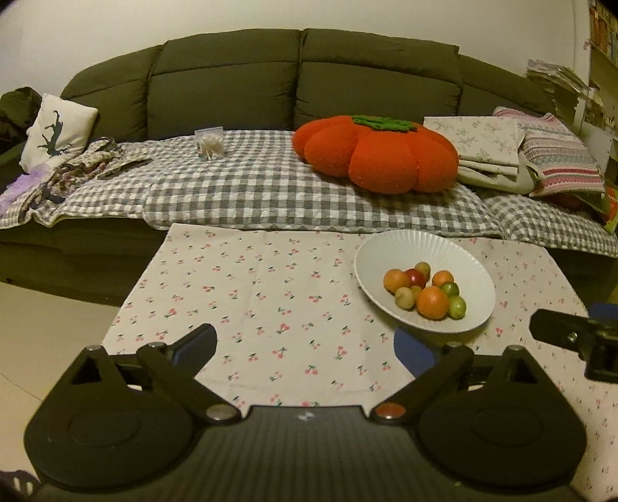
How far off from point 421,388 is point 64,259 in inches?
35.45

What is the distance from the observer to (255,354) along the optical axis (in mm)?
315

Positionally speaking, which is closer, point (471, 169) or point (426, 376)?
point (426, 376)

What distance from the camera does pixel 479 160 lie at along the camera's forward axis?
2.011ft

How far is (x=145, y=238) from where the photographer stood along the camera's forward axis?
0.532 m

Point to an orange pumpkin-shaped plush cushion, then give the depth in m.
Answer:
[375,155], 0.470 m

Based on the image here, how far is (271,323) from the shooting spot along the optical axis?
353 millimetres

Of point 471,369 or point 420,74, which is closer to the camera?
point 471,369

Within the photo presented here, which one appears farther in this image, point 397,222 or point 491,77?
point 491,77

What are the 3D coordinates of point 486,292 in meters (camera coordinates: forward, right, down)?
(0.352, 0.261, 0.046)

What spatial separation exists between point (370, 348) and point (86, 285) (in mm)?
797

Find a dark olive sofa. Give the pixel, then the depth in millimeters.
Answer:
(232, 81), 839 millimeters

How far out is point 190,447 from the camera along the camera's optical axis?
4.6 cm

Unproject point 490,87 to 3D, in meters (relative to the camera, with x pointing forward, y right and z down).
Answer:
(0.788, 0.714, -0.667)

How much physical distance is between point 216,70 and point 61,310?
99.2cm

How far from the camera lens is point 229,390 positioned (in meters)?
0.274

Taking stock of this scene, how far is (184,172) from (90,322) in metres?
0.560

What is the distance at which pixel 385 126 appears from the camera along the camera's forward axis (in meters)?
0.532

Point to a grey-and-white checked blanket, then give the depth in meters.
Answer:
[232,189], 0.512 meters

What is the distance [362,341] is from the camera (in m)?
0.328
